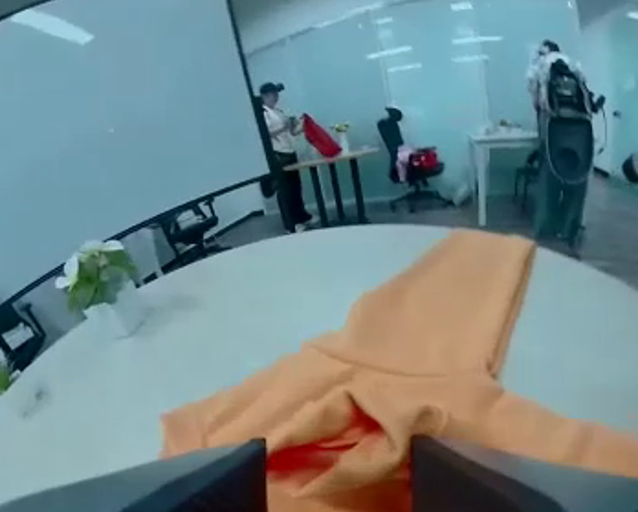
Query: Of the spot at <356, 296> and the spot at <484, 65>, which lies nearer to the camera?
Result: spot at <356, 296>
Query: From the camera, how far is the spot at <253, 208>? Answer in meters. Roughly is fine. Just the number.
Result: 4.44
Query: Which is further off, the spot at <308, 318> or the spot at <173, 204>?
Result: spot at <173, 204>
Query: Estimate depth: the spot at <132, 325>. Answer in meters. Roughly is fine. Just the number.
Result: 0.37
